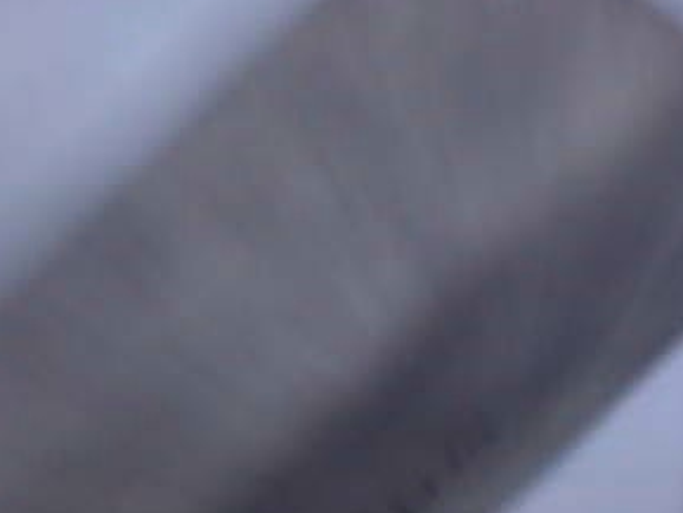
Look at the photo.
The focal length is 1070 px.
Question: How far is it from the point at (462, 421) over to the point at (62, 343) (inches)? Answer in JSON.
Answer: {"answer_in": 2.3}

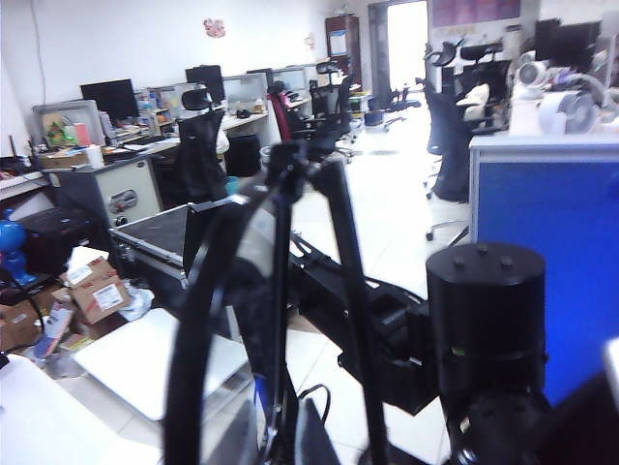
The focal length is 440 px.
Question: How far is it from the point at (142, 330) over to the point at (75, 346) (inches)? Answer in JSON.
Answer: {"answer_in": 12.3}

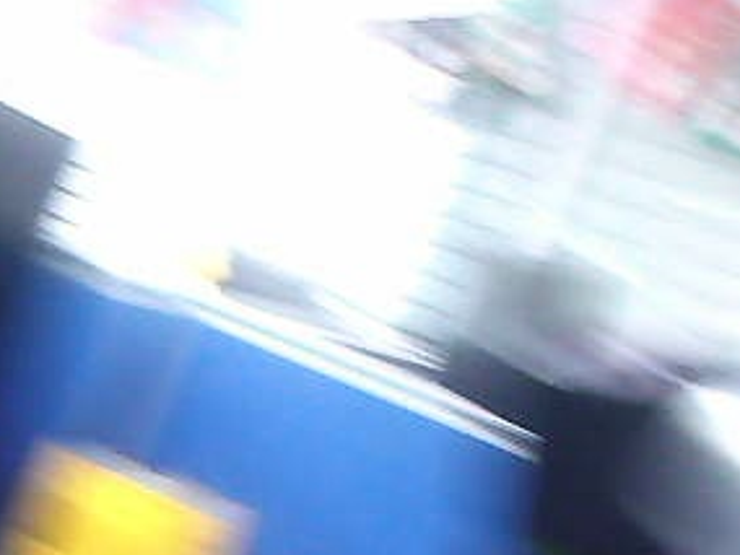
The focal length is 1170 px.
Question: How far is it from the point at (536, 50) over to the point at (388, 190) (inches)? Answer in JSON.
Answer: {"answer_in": 13.7}

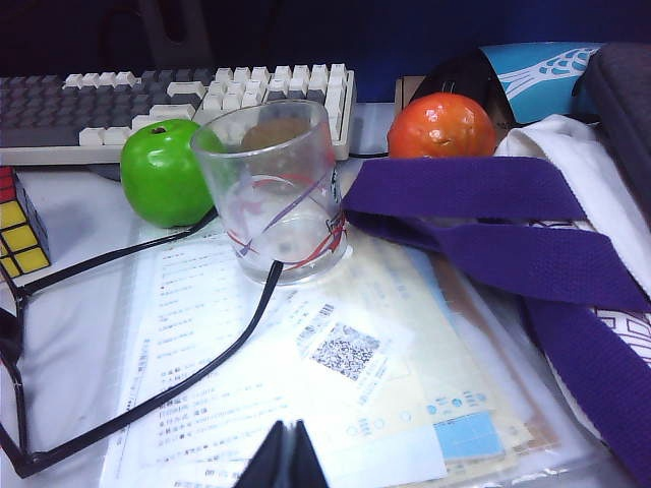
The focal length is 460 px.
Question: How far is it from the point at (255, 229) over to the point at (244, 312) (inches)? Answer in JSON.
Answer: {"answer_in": 2.0}

